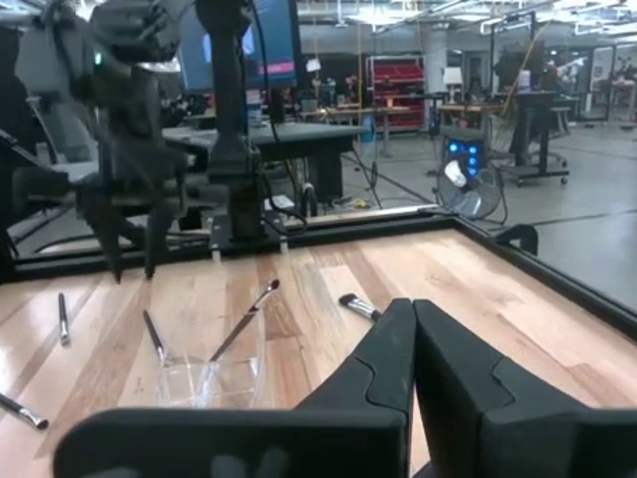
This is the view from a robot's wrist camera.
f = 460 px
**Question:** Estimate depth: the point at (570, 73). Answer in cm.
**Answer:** about 453 cm

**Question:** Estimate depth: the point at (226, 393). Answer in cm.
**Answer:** about 40 cm

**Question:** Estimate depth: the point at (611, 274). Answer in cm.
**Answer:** about 251 cm

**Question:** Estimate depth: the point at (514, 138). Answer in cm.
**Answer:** about 450 cm

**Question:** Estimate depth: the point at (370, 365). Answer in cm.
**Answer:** about 7 cm

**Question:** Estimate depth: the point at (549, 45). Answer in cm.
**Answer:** about 445 cm

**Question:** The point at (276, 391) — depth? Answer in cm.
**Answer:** about 40 cm

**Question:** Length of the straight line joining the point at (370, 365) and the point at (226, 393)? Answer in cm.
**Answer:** about 36 cm

